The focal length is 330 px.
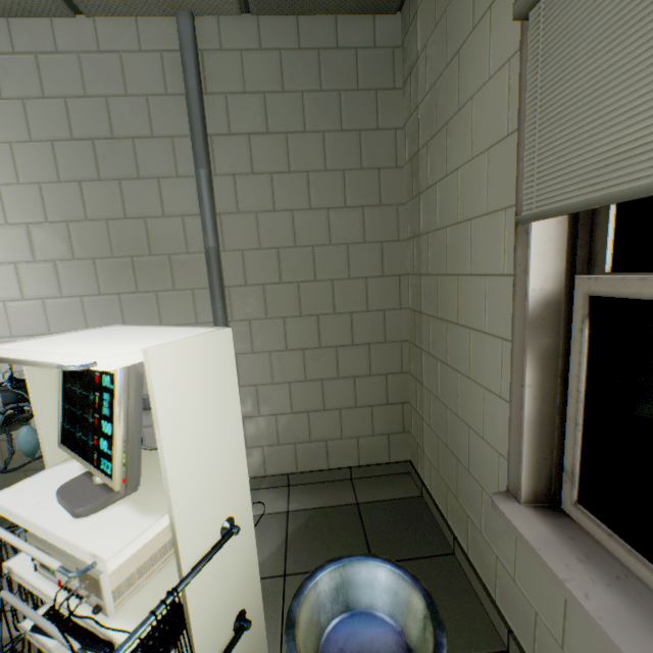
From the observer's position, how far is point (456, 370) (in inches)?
68.2

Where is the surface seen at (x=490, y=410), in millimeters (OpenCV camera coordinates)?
(721, 371, 1438)

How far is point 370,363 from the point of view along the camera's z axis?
251 centimetres

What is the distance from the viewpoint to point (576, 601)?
894 millimetres

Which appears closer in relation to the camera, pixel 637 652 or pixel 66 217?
pixel 637 652

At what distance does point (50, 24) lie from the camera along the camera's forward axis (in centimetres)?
200

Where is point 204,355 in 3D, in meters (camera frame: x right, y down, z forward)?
(-0.33, 0.08, 0.89)

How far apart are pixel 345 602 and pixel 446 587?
1.09 metres

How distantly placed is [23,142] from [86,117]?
0.42 metres

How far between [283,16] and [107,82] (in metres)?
1.19

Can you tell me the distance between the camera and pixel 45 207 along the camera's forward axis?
7.07ft

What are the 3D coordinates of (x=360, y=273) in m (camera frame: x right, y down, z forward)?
(0.25, -0.39, 2.40)

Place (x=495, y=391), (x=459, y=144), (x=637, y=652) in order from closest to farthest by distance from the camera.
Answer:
(x=637, y=652) → (x=495, y=391) → (x=459, y=144)

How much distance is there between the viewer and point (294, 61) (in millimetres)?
2139

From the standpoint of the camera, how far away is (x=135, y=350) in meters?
0.73

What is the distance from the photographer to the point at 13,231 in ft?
7.10

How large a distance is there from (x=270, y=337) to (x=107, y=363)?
1.74 meters

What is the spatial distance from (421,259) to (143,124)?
2.01m

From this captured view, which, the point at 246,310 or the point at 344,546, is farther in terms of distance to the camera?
the point at 246,310

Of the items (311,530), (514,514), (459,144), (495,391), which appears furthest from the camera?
(311,530)

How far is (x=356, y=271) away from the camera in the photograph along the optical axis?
2393 millimetres

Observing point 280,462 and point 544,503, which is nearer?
point 544,503

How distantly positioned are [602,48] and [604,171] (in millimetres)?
283
